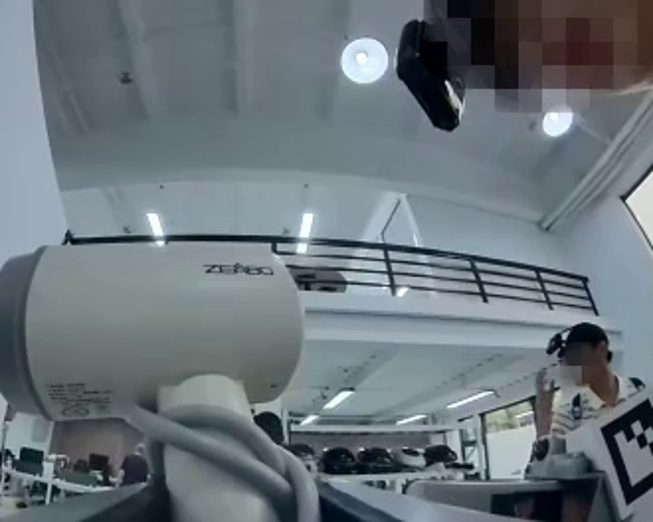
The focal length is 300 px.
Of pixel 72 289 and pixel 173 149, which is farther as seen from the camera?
pixel 173 149

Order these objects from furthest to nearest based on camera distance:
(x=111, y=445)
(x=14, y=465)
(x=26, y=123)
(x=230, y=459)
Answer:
(x=111, y=445), (x=14, y=465), (x=26, y=123), (x=230, y=459)

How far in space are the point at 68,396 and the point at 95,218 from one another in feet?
21.850

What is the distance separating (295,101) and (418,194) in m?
2.346

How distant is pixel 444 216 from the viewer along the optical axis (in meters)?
5.248

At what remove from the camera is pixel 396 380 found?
475.0 cm

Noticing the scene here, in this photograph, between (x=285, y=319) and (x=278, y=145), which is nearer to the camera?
(x=285, y=319)

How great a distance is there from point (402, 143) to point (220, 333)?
5.588 meters

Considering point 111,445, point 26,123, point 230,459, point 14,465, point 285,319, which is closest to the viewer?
point 230,459

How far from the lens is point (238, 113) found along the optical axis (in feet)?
15.052

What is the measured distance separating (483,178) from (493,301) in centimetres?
245.8

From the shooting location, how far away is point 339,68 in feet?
14.123

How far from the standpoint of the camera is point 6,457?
8.004 ft

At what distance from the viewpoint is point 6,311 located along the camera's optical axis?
0.062 m

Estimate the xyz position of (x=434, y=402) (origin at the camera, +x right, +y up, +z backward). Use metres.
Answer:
(2.317, -2.716, -5.730)

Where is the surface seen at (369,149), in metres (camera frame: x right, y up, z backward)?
(0.701, 1.752, -4.903)

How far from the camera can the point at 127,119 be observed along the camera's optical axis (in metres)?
4.154

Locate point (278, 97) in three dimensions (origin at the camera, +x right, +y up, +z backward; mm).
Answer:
(-616, 2527, -4511)

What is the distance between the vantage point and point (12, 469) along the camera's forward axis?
93.50 inches

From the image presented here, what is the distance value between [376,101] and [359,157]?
36.95 inches

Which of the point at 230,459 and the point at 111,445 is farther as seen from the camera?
the point at 111,445

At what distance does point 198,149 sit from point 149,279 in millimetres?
4778

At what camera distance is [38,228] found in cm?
70.2
